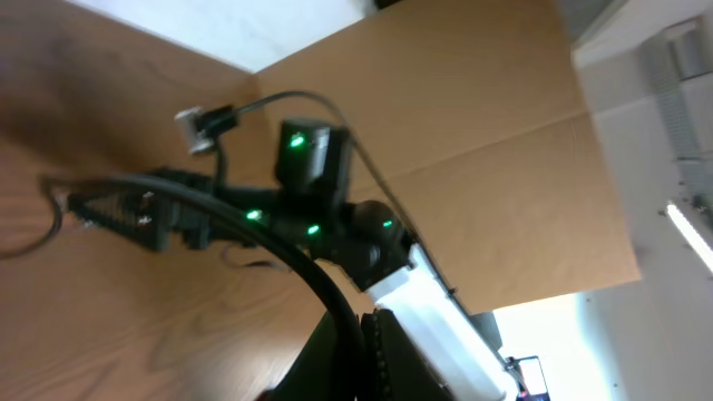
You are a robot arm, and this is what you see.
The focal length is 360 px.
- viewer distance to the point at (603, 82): 123.7 in.
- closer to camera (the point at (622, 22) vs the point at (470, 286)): The point at (470, 286).
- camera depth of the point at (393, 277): 12.8 in.
